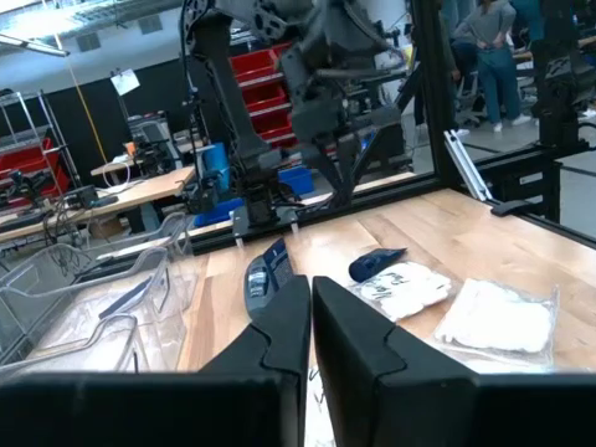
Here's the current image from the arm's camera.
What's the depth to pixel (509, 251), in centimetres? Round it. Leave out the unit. 51
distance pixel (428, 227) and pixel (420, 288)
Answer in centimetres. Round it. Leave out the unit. 21
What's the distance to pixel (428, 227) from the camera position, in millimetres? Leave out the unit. 628
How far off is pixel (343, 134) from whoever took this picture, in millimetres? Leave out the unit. 486
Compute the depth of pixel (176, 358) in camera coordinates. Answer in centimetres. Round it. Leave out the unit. 45
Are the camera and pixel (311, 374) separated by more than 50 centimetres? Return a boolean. false
